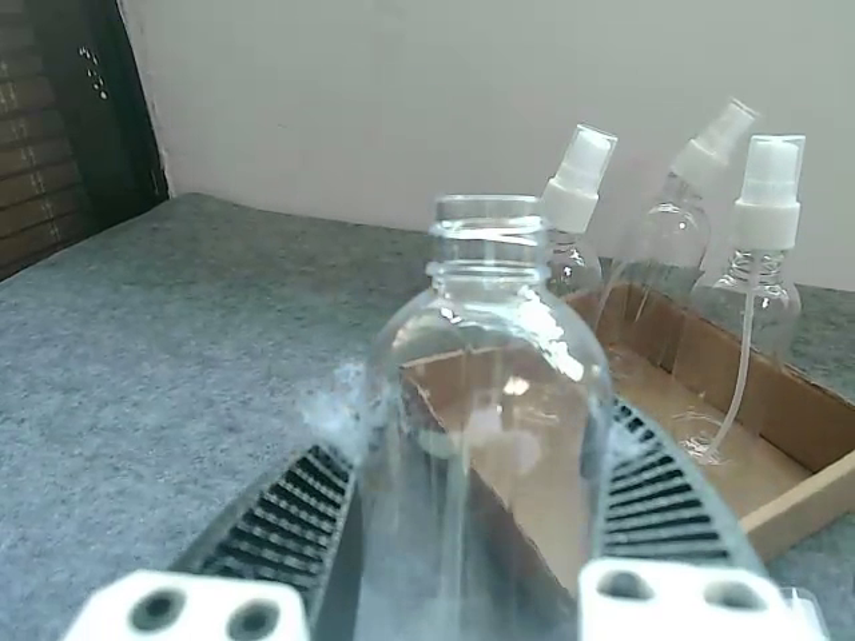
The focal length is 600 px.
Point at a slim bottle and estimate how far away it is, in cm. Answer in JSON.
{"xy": [746, 299], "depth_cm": 23.9}
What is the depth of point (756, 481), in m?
0.27
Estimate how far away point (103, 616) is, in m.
0.07
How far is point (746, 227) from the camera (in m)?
0.23
